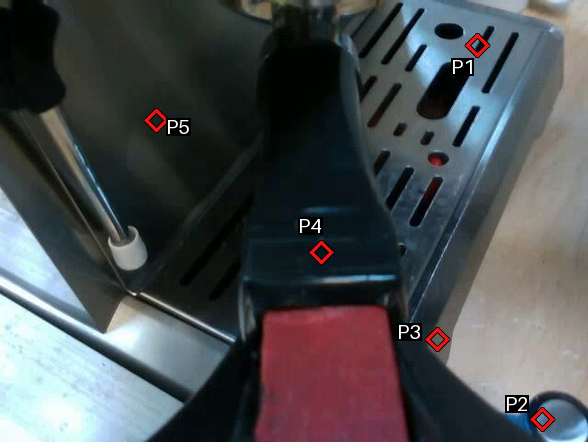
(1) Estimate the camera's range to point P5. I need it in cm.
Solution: 22.4 cm.
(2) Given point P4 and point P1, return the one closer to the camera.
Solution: Point P4.
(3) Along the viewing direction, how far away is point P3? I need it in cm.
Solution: 24.5 cm.
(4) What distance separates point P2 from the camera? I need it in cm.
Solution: 19.7 cm.
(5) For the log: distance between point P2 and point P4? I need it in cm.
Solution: 15.0 cm.
